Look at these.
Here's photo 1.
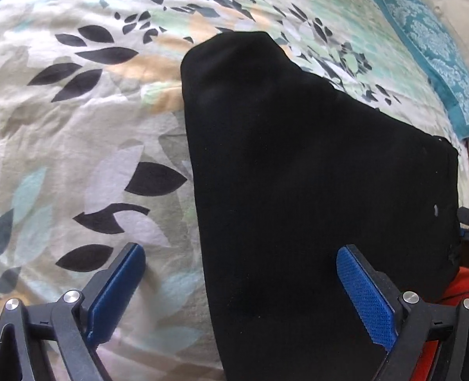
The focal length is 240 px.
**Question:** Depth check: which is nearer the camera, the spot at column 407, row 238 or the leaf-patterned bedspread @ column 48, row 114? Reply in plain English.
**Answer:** The leaf-patterned bedspread @ column 48, row 114 is in front.

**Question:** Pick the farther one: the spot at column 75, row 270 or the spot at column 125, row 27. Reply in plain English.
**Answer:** Looks like the spot at column 125, row 27.

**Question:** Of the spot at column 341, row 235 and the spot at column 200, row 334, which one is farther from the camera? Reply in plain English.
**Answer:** The spot at column 341, row 235 is deeper.

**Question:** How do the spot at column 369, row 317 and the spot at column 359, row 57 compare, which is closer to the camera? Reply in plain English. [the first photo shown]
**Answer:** The spot at column 369, row 317 is the nearer one.

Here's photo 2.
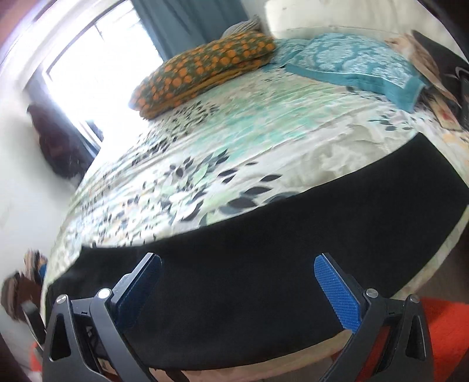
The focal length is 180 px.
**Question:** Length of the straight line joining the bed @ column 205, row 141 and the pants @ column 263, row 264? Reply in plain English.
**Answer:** Estimated: 0.368 m.

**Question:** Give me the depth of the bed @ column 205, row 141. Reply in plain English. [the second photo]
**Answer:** Roughly 0.448 m from the viewpoint.

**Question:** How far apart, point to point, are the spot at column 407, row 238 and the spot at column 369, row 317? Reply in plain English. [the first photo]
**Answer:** Somewhere around 0.116 m.

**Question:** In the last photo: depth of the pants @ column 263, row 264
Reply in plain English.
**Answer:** Around 0.177 m.

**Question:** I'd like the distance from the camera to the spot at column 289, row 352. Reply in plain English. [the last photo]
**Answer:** The spot at column 289, row 352 sits about 0.114 m away.

